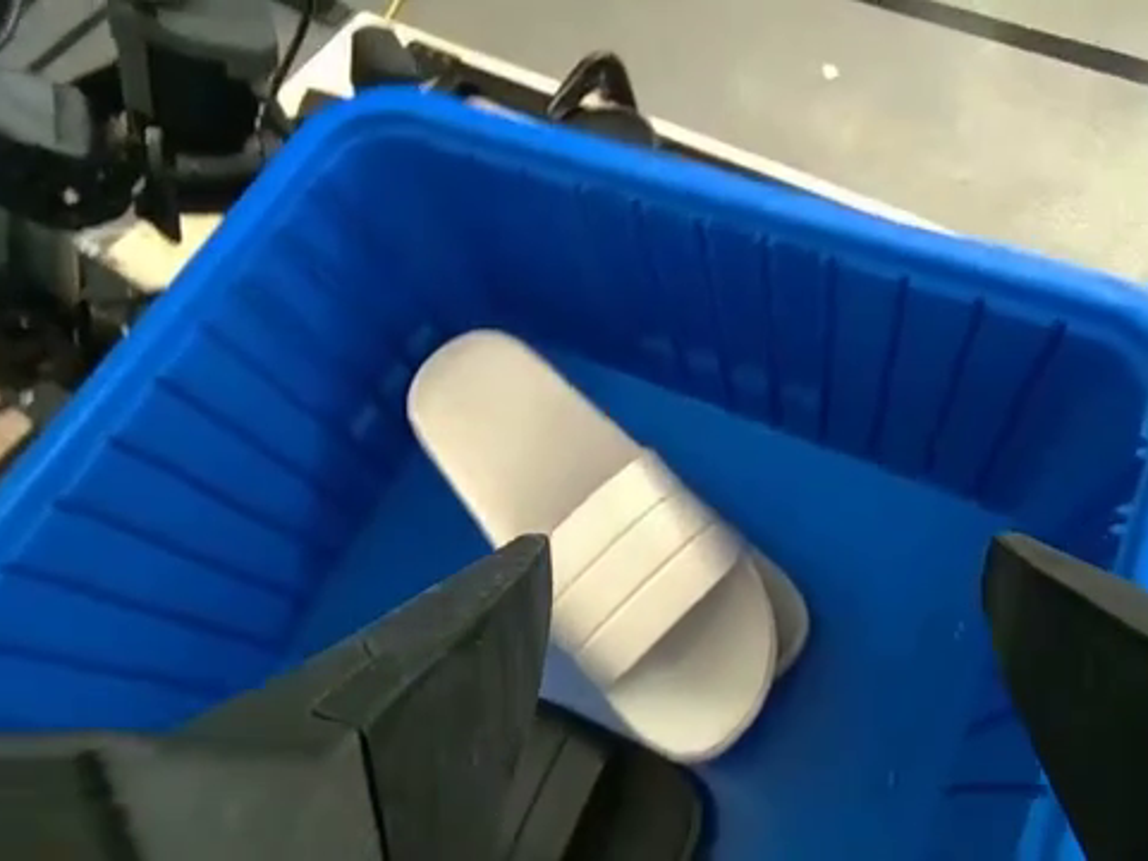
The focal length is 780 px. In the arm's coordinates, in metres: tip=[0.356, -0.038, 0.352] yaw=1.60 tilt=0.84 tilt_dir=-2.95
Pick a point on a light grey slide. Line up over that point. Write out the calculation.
Light grey slide: pixel (606, 575)
Going straight down, the gripper lands at: (819, 750)
Offset right in the image ~ -0.089 m
Offset up in the image ~ 0.069 m
Image right, in the arm's axes = (cos(yaw), sin(yaw)) = (cos(1.60), sin(1.60)) = (-0.029, 1.000)
Image up, in the arm's axes = (-sin(yaw), cos(yaw)) = (-1.000, -0.029)
Move = offset right * image right + offset up * image up = -0.089 * (-0.029, 1.000) + 0.069 * (-1.000, -0.029) = (-0.066, -0.091) m
Goal = tip + move = (0.356, -0.038) + (-0.066, -0.091) = (0.290, -0.129) m
Distance to move = sqrt((-0.066)**2 + (-0.091)**2) = 0.112 m
Lined up before moving (within 0.02 m)? 0.112 >= 0.02, so no
